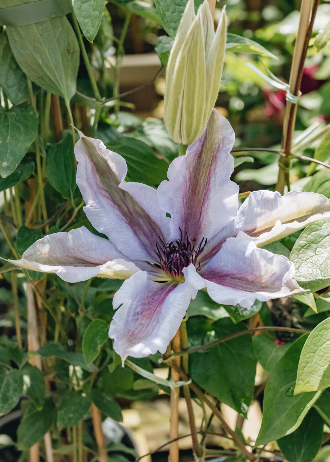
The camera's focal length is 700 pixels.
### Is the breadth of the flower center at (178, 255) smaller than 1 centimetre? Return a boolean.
False

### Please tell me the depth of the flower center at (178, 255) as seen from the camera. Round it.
32 centimetres

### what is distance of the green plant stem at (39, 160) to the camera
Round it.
38 centimetres

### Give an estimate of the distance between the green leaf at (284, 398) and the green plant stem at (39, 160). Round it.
18 centimetres

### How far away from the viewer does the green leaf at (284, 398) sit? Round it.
34 centimetres

